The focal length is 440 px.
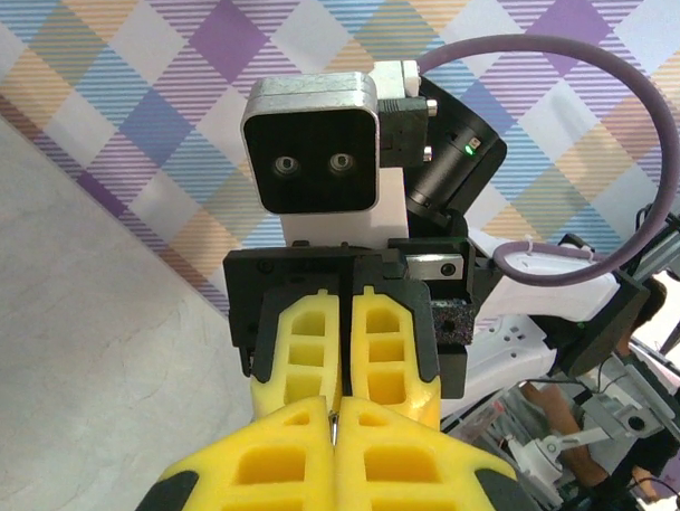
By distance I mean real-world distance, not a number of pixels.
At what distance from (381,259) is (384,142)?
42mm

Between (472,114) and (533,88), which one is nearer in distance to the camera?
(472,114)

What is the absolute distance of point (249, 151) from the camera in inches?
5.48

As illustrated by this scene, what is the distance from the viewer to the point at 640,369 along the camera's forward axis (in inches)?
24.62

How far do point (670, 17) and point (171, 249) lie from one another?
82.9 cm

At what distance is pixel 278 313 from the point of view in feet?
0.47

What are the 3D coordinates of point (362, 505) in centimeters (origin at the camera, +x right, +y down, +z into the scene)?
(0.3, 3.2, 5.5)

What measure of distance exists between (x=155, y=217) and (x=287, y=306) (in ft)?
2.12

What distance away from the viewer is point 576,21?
0.63 metres

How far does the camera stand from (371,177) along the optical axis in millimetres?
147

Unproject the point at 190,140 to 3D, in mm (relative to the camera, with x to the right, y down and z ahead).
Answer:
(-237, -182, 688)

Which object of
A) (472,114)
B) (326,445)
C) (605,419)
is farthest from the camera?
(605,419)

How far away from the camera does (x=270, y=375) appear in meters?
0.13

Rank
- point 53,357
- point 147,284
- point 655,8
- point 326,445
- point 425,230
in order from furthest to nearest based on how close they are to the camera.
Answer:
point 655,8, point 147,284, point 53,357, point 425,230, point 326,445

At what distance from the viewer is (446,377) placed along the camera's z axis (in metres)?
0.18

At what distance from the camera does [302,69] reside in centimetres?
65.9

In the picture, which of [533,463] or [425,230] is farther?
[533,463]

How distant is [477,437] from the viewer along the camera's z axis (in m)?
1.14

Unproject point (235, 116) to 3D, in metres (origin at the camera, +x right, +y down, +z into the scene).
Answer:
(-0.163, -0.215, 0.678)

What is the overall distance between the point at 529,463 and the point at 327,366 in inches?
53.43

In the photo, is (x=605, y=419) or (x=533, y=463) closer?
(x=605, y=419)

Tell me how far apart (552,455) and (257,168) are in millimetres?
1412

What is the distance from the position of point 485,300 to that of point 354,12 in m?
0.51
